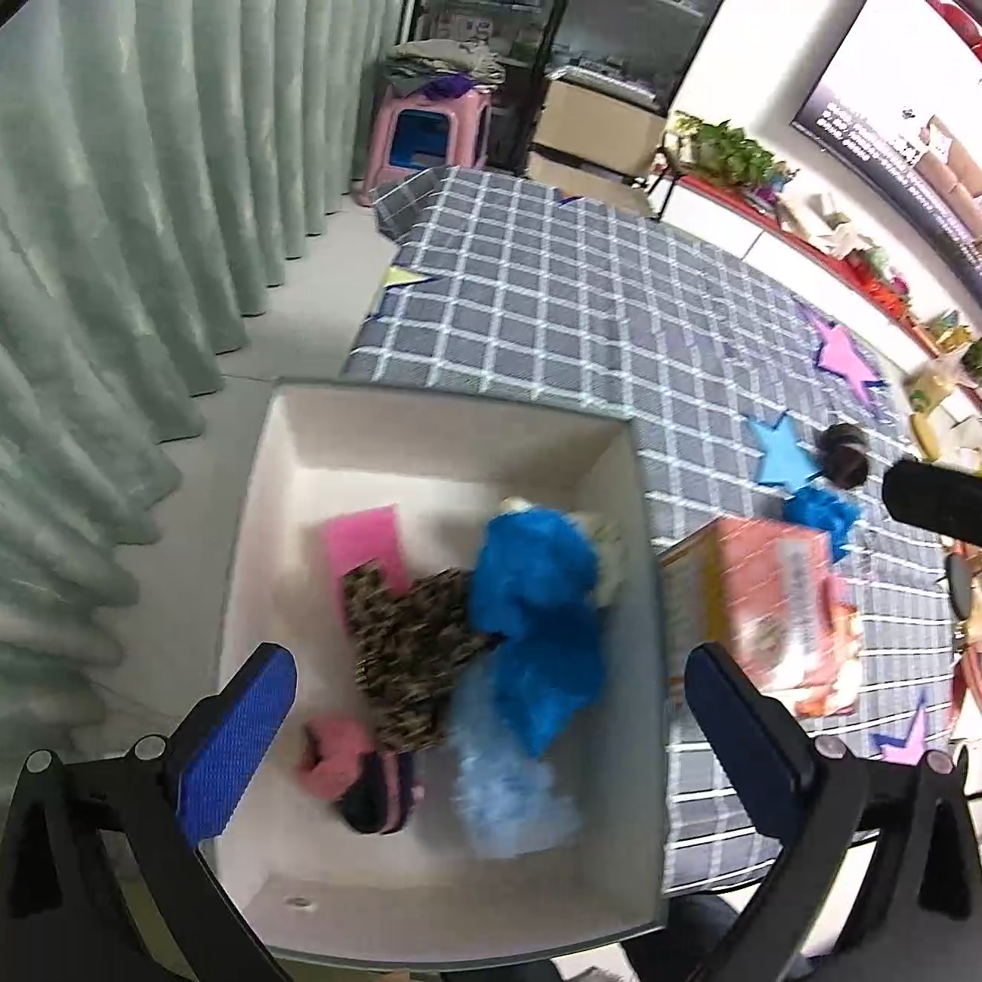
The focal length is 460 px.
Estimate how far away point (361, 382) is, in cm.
21.8
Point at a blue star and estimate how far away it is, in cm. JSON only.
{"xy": [781, 450], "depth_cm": 40.2}
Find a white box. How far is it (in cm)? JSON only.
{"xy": [252, 575], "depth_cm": 20.5}
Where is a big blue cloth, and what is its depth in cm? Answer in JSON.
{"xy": [539, 605], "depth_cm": 21.1}
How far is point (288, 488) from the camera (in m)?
0.270
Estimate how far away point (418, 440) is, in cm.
26.4
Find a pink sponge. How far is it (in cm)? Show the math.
Pixel: (362, 537)
Edge pixels: (330, 570), (404, 553)
Apparent span = sqrt((404 - 330)^2 + (570 - 553)^2) = 76 px
Physical span ≈ 4.3 cm
Distance from the camera = focal length * physical span / apparent span = 460 * 4.3 / 76 = 26.0 cm
